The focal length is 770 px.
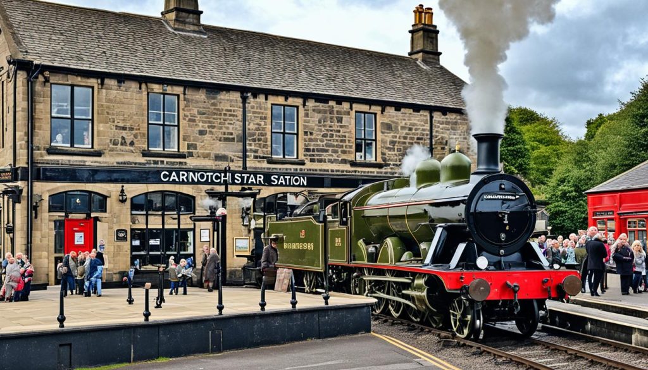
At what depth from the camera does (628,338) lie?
11719mm

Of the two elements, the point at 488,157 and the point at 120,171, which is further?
the point at 120,171

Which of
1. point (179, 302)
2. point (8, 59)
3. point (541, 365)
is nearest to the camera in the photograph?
point (541, 365)

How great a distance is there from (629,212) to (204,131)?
14.5 meters

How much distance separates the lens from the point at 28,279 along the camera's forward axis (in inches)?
618

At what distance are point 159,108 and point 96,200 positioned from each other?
10.5 feet

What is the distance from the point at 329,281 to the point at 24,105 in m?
9.28

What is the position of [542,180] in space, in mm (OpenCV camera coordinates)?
(19963, -406, 70438)

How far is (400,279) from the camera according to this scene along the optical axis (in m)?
13.4

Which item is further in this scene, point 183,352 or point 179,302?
point 179,302

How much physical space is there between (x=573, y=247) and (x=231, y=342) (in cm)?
1113

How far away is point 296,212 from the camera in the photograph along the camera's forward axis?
62.7 feet

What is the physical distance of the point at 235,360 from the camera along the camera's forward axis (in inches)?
430

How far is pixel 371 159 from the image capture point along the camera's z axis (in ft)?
83.9

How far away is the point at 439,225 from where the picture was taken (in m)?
12.5

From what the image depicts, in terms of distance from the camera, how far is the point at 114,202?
2095cm

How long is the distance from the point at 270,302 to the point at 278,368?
374 cm

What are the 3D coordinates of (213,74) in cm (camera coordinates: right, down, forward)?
(-331, -330, 2303)

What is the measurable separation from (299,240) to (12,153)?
26.2ft

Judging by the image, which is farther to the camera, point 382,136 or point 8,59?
point 382,136

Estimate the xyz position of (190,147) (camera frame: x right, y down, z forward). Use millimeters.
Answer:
(-3893, -1104, 22375)

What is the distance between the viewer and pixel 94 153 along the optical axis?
20.8 metres

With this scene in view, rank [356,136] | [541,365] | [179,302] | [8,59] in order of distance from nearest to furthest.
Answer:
[541,365] → [179,302] → [8,59] → [356,136]
